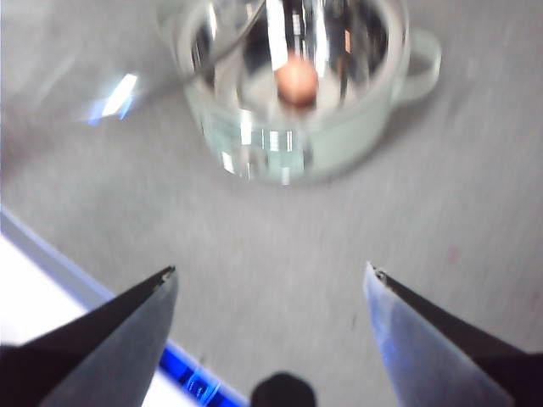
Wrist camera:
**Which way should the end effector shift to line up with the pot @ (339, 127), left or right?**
right

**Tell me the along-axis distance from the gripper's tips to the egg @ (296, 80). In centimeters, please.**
37.4

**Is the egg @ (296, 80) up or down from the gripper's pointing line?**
up

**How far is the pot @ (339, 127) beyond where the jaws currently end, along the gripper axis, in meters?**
0.242

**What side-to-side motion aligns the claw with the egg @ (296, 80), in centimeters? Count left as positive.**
-2.3

